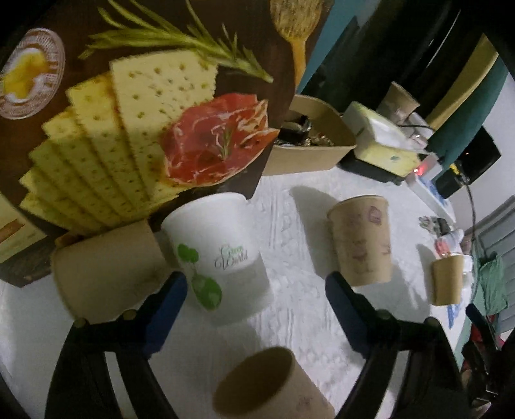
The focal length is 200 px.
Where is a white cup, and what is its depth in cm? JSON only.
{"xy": [219, 254], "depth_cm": 12.5}
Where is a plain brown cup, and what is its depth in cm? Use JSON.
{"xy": [106, 270], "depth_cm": 10.0}
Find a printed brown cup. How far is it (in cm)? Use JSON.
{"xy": [361, 240], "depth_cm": 16.5}
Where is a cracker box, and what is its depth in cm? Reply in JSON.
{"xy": [128, 112], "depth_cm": 6.7}
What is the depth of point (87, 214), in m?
0.100
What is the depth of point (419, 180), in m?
0.304
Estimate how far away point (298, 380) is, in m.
0.092
